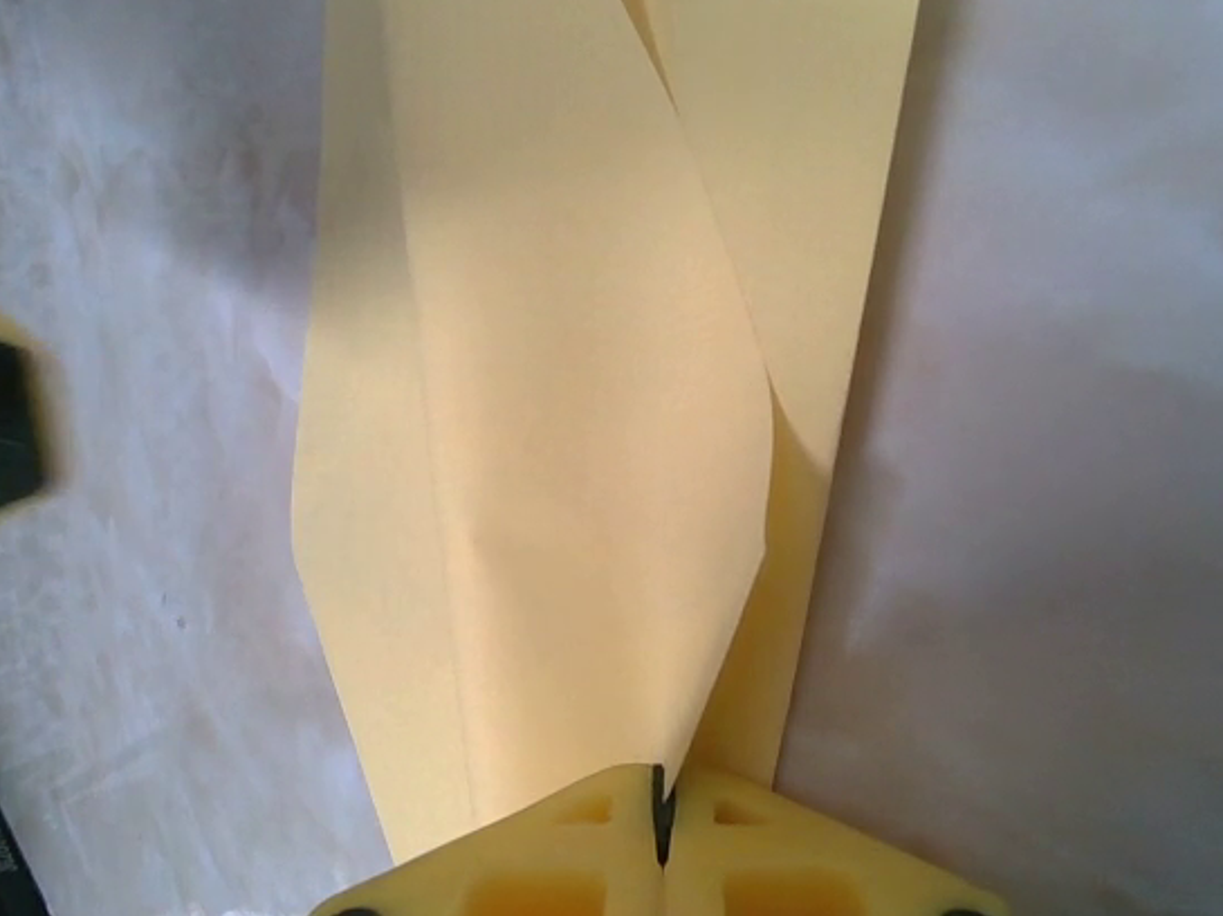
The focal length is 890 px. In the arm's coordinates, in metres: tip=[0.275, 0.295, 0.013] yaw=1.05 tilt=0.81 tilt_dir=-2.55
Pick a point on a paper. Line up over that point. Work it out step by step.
Paper: pixel (550, 382)
Going straight down, the gripper lands at: (687, 804)
Gap right in the picture ≈ -0.014 m
Gap up in the picture ≈ 0.045 m
Picture right, in the arm's axes = (cos(yaw), sin(yaw)) = (cos(1.05), sin(1.05)) = (0.498, 0.867)
Picture up, in the arm's axes = (-sin(yaw), cos(yaw)) = (-0.867, 0.498)
Move = gap right * picture right + gap up * picture up = -0.014 * (0.498, 0.867) + 0.045 * (-0.867, 0.498) = (-0.046, 0.010) m
New position = tip + move = (0.275, 0.295) + (-0.046, 0.010) = (0.229, 0.305) m
Distance to move = sqrt((-0.046)^2 + 0.010^2) = 0.047 m
Lined up to begin with (within 0.02 m)? 0.047 >= 0.02, so no
